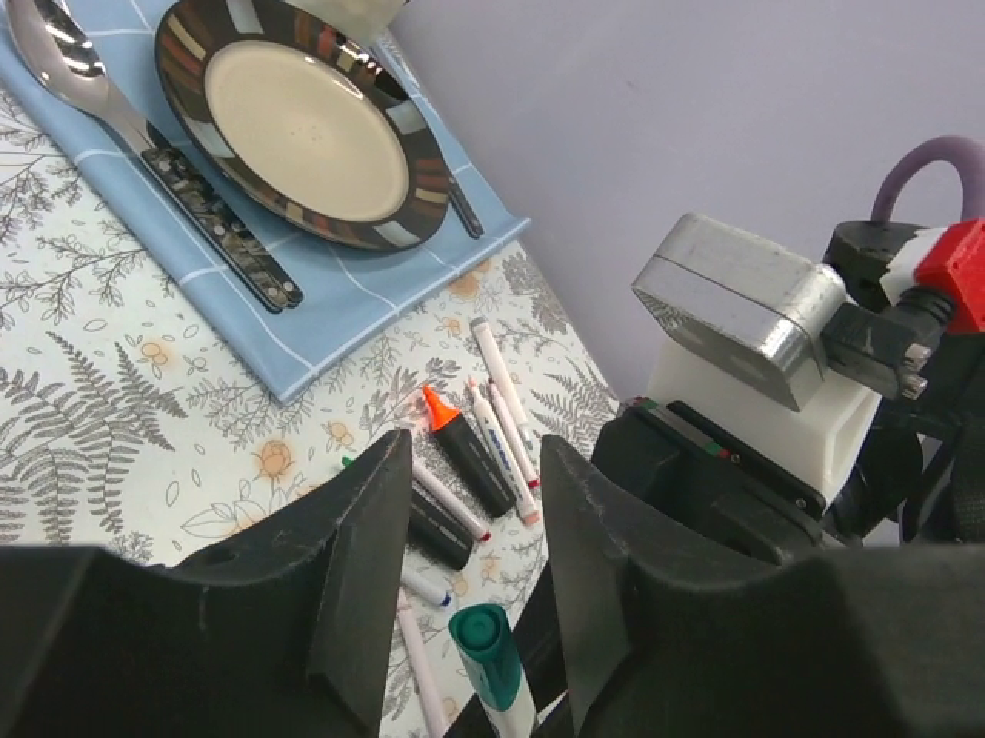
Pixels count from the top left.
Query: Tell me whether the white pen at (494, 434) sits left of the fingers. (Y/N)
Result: N
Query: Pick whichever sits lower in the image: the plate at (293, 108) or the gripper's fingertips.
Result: the gripper's fingertips
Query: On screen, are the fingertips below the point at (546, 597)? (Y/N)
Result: N
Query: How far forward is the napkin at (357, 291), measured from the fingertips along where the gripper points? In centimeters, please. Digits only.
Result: 22.1
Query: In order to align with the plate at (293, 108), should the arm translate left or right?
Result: left
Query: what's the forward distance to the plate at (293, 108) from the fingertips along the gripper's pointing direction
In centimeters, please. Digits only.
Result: 34.7
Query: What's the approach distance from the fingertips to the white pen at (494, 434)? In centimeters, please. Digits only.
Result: 16.1
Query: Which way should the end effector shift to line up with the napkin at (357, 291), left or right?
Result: left
